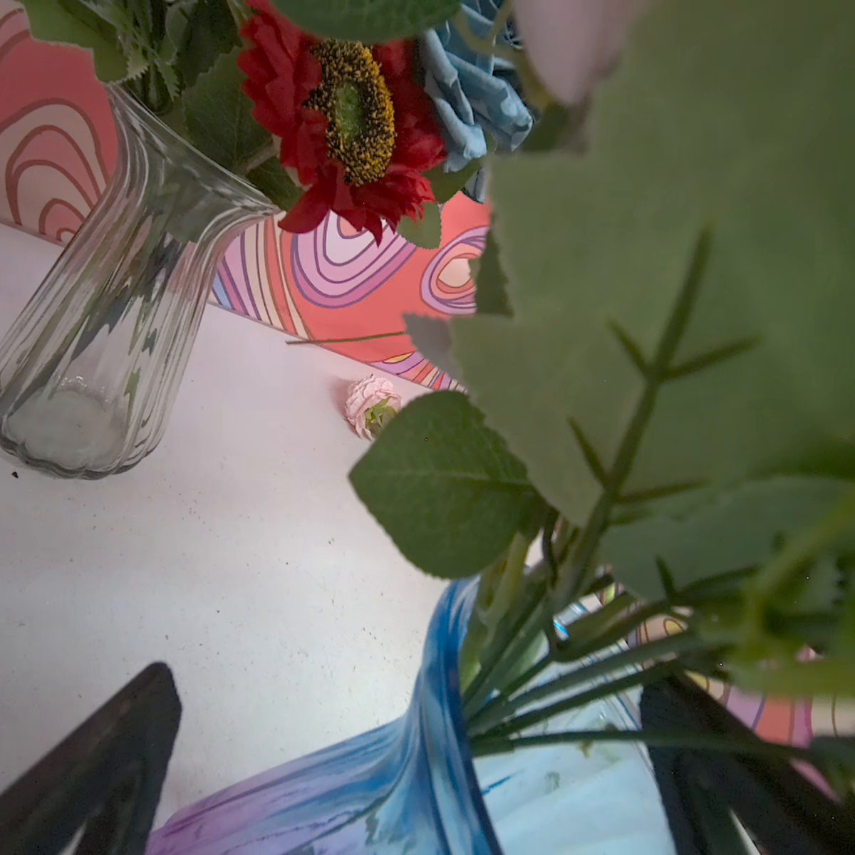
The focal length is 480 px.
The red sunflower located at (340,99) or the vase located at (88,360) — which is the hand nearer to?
The red sunflower.
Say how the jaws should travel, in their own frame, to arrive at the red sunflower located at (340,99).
2.5 cm to the left, 10.8 cm up, 14.8 cm forward.
